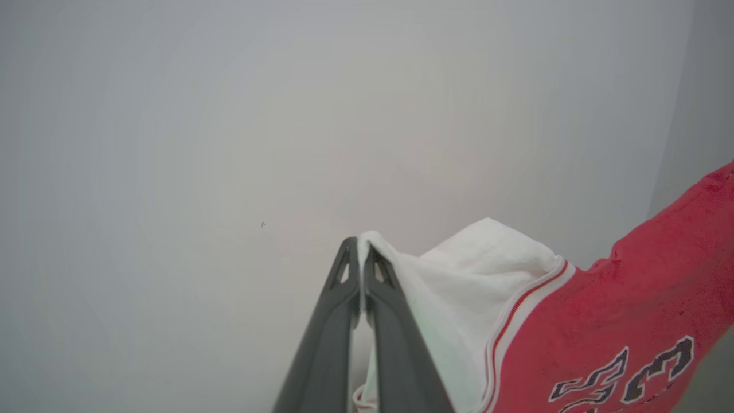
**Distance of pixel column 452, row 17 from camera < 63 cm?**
Yes.

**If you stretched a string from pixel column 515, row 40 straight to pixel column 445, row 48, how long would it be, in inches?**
Best guess: 3.5 in.

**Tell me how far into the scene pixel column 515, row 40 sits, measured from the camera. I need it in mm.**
Pixel column 515, row 40 sits about 350 mm away.

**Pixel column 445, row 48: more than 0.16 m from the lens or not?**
Yes.

